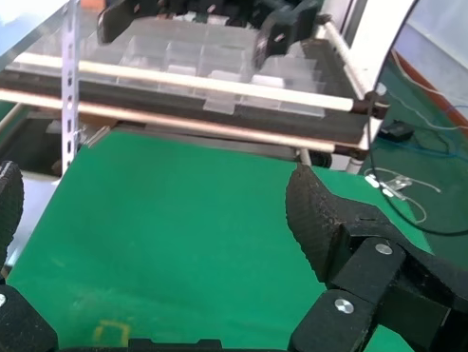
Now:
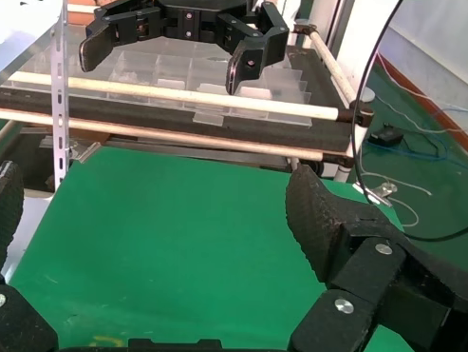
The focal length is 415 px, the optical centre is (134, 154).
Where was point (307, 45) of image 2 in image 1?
[320, 35]
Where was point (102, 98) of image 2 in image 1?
[111, 83]
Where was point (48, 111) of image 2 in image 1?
[58, 94]
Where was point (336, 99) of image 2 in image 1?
[350, 90]
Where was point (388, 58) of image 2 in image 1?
[402, 53]
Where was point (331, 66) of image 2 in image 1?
[346, 56]
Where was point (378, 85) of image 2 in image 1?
[389, 79]
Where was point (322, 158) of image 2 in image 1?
[334, 150]
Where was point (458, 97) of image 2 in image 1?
out of view
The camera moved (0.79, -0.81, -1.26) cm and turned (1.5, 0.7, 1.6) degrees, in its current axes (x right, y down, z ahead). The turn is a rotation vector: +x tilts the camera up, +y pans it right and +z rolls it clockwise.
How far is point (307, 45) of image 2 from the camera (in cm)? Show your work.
Match in image 1: (320, 35)
Lens distortion: small
Corrected for the turn = (320, 35) rotated by (-1.5, -0.7, -1.6) degrees = (309, 42)
Parallax in y = 42 − 45 = -3 px, too small to triangulate
Depth ≈ 141.4 cm
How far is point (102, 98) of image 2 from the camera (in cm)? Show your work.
Match in image 1: (111, 83)
Lens distortion: small
Corrected for the turn = (111, 83) rotated by (-1.5, -0.7, -1.6) degrees = (104, 95)
Parallax in y = 95 − 98 = -3 px, too small to triangulate
Depth ≈ 108.1 cm
